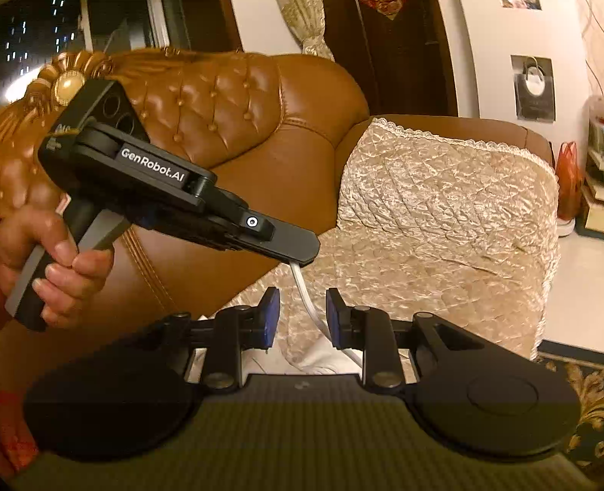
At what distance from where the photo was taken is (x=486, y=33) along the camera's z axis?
0.954 m

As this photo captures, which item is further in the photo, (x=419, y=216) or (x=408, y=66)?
(x=408, y=66)

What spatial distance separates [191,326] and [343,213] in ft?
2.186

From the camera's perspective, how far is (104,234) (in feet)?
0.418

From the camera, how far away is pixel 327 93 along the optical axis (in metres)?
0.753

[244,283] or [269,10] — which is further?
[269,10]

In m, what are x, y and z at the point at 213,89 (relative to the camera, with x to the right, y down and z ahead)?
(-0.218, -0.379, 0.602)

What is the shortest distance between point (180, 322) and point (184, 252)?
0.470 m

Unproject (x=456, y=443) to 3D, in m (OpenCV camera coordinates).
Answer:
(0.028, 0.037, 0.038)

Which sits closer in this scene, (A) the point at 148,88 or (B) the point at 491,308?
(B) the point at 491,308

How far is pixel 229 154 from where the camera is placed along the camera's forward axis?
0.615 m

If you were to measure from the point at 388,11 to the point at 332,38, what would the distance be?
0.469 meters

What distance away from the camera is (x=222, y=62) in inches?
25.32

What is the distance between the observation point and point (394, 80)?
1.707 metres

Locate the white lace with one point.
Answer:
[306, 298]

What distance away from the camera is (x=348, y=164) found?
709 mm

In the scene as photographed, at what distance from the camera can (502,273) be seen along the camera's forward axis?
423mm

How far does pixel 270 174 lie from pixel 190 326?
1.967 feet
